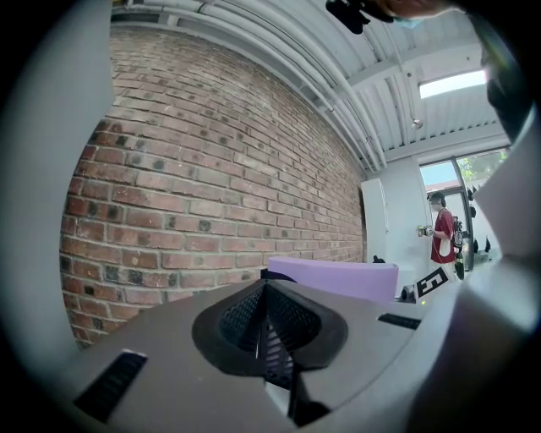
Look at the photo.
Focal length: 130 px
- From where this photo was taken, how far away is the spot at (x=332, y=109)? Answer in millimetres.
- 1139 millimetres.
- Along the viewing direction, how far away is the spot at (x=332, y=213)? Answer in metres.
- 0.978 metres.
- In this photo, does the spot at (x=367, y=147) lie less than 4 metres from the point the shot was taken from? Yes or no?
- Yes.
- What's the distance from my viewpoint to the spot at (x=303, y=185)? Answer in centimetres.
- 75.9 centimetres.
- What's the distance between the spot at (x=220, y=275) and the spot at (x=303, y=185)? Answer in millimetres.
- 653 millimetres.
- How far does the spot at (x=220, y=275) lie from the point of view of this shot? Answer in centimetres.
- 40.3 centimetres.
